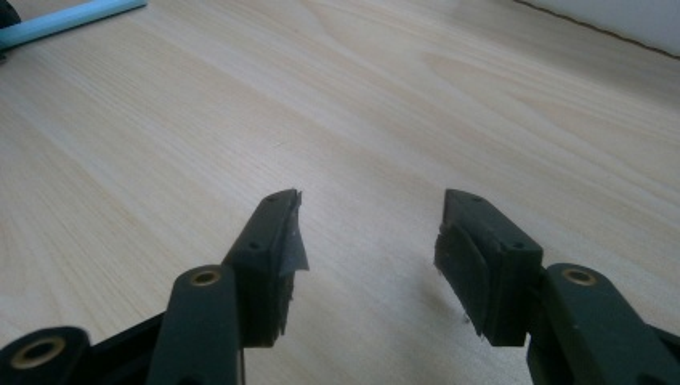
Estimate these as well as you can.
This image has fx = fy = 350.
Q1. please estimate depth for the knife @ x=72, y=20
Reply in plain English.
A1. The camera is 8 in from the knife @ x=72, y=20.

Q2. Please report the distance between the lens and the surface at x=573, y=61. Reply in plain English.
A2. Estimated at 7 in.

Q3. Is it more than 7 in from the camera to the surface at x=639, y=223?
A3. No

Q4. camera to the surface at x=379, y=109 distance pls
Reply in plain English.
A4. Maybe 6 in.

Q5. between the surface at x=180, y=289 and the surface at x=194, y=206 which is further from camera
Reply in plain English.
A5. Looks like the surface at x=194, y=206.

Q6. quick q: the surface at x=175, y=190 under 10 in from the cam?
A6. Yes

